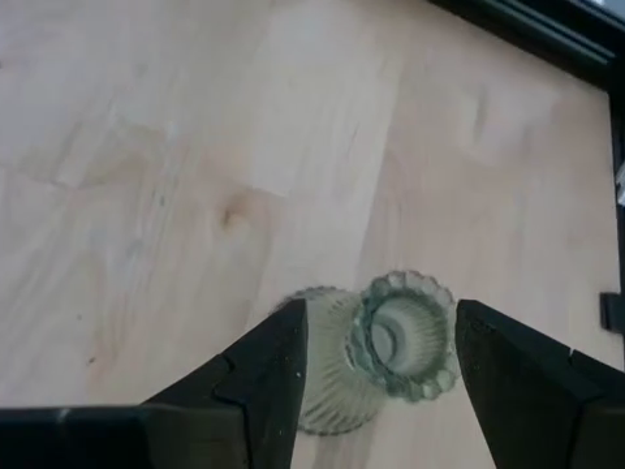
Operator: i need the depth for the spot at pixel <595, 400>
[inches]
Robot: ~2.2 inches.
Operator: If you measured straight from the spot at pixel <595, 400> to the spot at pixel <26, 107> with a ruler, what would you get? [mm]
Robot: ~251 millimeters.
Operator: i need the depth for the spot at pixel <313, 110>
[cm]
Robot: ~25.5 centimeters.
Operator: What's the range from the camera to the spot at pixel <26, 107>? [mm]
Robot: ~211 millimeters.
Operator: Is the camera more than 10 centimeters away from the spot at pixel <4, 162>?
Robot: Yep.
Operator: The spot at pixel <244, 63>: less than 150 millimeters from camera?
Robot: Nope.
